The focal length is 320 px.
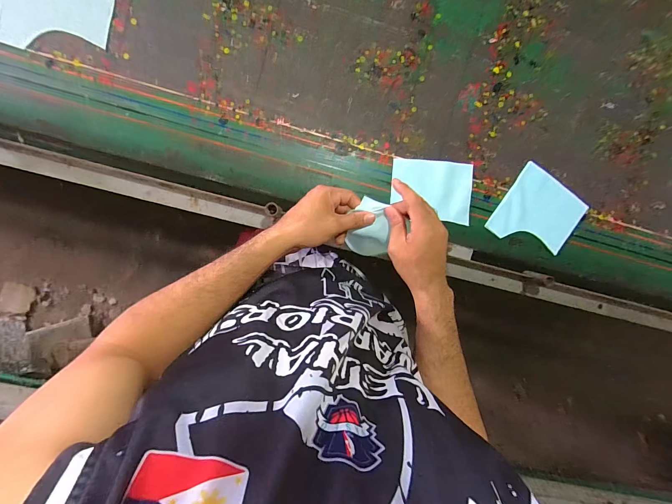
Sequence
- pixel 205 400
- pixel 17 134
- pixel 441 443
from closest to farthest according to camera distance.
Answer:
pixel 205 400
pixel 441 443
pixel 17 134

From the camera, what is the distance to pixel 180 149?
548 millimetres

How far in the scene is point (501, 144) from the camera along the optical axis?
0.595 m

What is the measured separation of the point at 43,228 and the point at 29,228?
1.87 inches

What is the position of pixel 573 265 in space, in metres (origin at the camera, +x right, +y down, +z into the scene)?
(0.486, 0.027, 0.653)

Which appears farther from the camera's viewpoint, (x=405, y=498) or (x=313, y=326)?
(x=313, y=326)

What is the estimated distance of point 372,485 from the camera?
20.1 centimetres

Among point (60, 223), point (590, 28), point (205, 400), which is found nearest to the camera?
point (205, 400)

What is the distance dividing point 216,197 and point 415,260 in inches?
14.24

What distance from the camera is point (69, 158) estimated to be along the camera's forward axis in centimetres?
53.9

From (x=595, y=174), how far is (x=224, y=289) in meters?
0.714

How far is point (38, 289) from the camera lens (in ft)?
4.317

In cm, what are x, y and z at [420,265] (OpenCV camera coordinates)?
(11.2, 1.8, 42.1)

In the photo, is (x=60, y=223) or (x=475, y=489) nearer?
(x=475, y=489)

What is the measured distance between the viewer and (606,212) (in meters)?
0.628

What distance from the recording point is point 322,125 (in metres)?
0.567

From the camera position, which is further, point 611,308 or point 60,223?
point 60,223

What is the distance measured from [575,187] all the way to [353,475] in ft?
2.289

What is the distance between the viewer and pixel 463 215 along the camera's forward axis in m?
0.598

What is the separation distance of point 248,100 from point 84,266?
124.4cm

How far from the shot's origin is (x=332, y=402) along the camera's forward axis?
0.262m

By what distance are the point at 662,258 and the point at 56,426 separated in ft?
3.560

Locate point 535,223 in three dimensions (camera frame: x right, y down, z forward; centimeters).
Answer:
(39.0, -5.5, 62.3)
